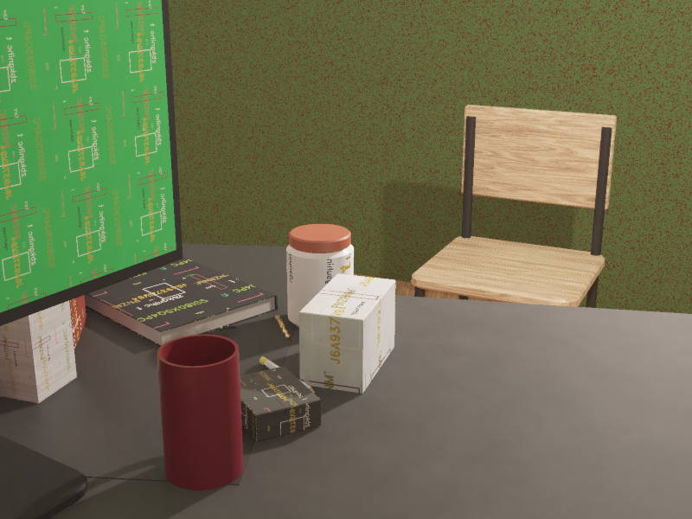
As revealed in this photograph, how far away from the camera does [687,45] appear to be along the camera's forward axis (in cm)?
308.2

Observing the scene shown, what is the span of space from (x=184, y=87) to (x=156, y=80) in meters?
3.185

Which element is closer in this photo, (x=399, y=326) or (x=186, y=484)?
(x=186, y=484)

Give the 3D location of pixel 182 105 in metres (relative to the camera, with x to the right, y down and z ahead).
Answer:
(-0.693, -0.652, 3.995)

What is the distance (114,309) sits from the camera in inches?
44.62

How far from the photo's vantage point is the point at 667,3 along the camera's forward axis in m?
3.072

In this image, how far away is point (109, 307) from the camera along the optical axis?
1.142 m

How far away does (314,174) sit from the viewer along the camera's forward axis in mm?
3818

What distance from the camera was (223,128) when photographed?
3.940 meters

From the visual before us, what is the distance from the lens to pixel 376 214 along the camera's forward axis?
3.751 metres

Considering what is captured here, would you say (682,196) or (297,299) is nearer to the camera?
(297,299)

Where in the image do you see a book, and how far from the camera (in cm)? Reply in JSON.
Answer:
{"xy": [179, 301], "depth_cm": 114.9}

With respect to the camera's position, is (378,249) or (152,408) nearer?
(152,408)

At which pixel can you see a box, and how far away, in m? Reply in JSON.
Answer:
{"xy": [277, 404], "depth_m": 0.877}

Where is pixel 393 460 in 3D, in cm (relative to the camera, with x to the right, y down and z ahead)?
(4.2, 17.8, 83.8)

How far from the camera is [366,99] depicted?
3625 mm

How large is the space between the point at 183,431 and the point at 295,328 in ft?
1.178

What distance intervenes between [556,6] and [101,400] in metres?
2.669

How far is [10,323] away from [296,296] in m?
0.326
